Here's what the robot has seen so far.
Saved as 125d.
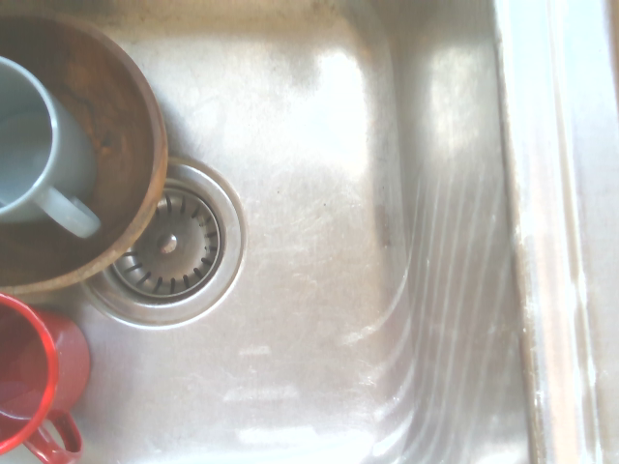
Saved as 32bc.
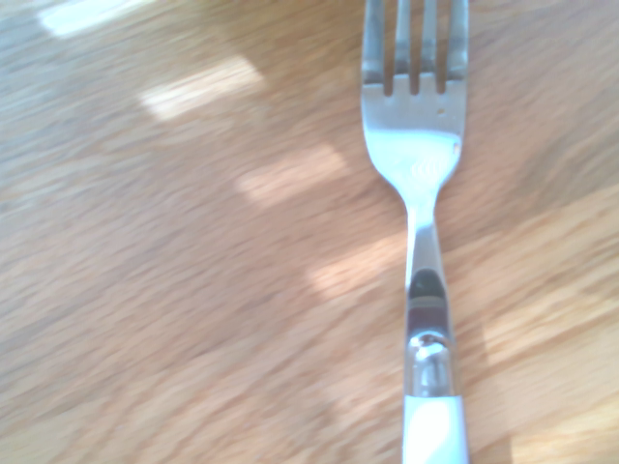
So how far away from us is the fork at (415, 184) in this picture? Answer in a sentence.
Relative to the camera, the fork at (415, 184) sits at a depth of 131 millimeters.
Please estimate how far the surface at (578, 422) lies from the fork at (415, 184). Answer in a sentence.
Measured point to point, the surface at (578, 422) and the fork at (415, 184) are 66 millimeters apart.
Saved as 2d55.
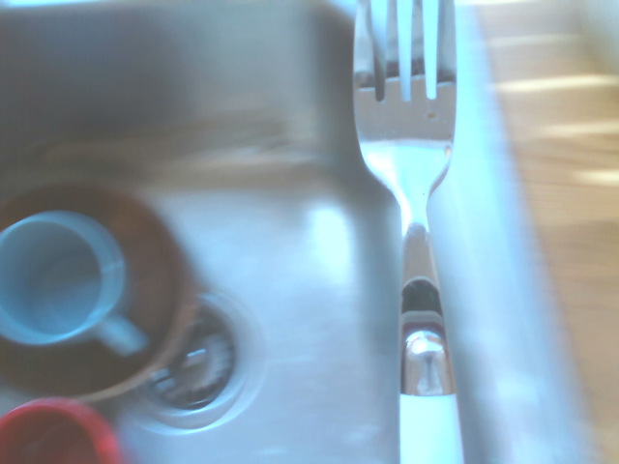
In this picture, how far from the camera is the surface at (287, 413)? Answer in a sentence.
The camera depth at the surface at (287, 413) is 456 millimeters.
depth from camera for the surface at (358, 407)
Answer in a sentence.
The estimated depth of the surface at (358, 407) from the camera is 457 millimeters.
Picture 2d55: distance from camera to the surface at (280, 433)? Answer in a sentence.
Looking through the camera, the surface at (280, 433) is about 452 millimeters away.
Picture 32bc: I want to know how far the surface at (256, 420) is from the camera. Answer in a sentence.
The estimated depth of the surface at (256, 420) from the camera is 130 millimeters.
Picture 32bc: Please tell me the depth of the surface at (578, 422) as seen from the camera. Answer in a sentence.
The surface at (578, 422) sits 134 millimeters from the camera.
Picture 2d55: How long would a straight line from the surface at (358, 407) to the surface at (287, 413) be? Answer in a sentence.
The real-world distance between the surface at (358, 407) and the surface at (287, 413) is approximately 55 millimeters.
